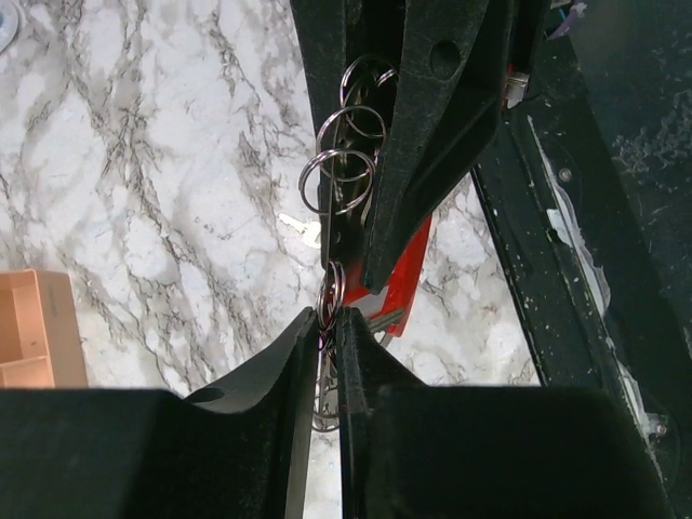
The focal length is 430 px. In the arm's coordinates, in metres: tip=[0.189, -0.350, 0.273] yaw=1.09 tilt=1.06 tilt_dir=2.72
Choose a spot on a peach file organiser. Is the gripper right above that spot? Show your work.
Peach file organiser: at (27, 318)
Where the gripper would land: (329, 317)
Offset right in the image ≈ -0.342 m
Offset up in the image ≈ 0.016 m
Image right, in the arm's axes = (cos(yaw), sin(yaw)) = (cos(1.09), sin(1.09)) = (0.462, 0.887)
Image up, in the arm's axes = (-sin(yaw), cos(yaw)) = (-0.887, 0.462)
Move = offset right · image right + offset up · image up = -0.342 · (0.462, 0.887) + 0.016 · (-0.887, 0.462) = (-0.172, -0.296) m
New position = tip + move = (0.189, -0.350) + (-0.172, -0.296) = (0.017, -0.646) m
Distance to move = √((-0.172)² + (-0.296)²) = 0.342 m
Lined up (within 0.02 m)? 0.342 ≥ 0.02, so no
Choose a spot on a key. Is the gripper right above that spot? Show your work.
Key: at (310, 229)
Where the gripper would land: (329, 317)
Offset right in the image ≈ -0.053 m
Offset up in the image ≈ 0.100 m
Image right, in the arm's axes = (cos(yaw), sin(yaw)) = (cos(1.09), sin(1.09)) = (0.462, 0.887)
Image up, in the arm's axes = (-sin(yaw), cos(yaw)) = (-0.887, 0.462)
Move = offset right · image right + offset up · image up = -0.053 · (0.462, 0.887) + 0.100 · (-0.887, 0.462) = (-0.113, -0.001) m
New position = tip + move = (0.189, -0.350) + (-0.113, -0.001) = (0.076, -0.351) m
Distance to move = √((-0.113)² + (-0.001)²) = 0.113 m
Lined up (within 0.02 m)? 0.113 ≥ 0.02, so no
